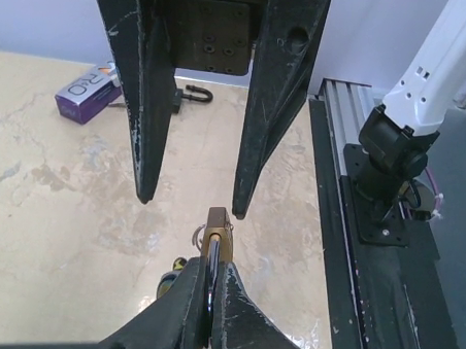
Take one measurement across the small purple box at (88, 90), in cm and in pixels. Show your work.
Real size: about 5.8 cm
Edge pixels: (78, 78), (102, 108)
Size in pixels = sqrt((102 - 78)^2 + (108 - 78)^2) = 38 px
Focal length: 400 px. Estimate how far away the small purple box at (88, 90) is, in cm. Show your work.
Distance from the camera = focal length * real size / size in pixels = 400 * 5.8 / 38 = 61.1 cm
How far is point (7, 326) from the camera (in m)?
0.423
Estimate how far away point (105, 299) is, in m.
0.458
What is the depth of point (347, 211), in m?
0.586
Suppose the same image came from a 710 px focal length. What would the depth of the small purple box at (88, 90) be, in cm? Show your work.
Distance from the camera = focal length * real size / size in pixels = 710 * 5.8 / 38 = 108.4 cm
